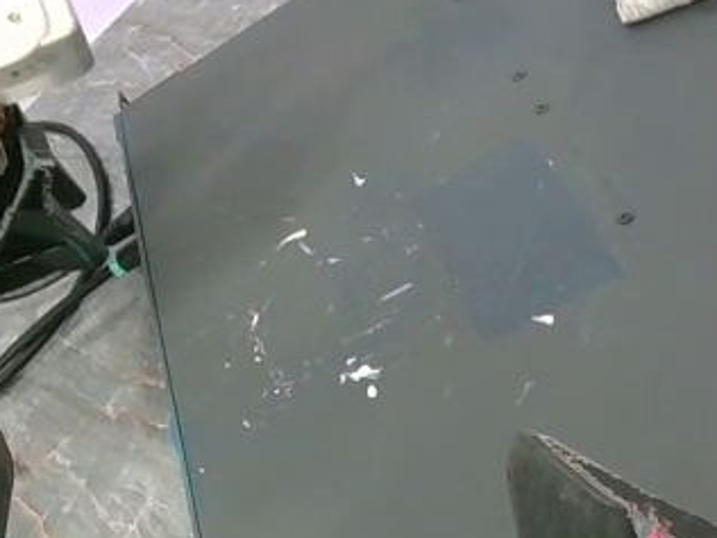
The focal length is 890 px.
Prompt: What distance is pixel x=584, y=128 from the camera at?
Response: 349 mm

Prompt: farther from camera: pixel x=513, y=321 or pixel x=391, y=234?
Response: pixel x=391, y=234

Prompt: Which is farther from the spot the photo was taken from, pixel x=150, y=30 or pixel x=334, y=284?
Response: pixel x=150, y=30

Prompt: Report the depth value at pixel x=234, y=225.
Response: 403 mm

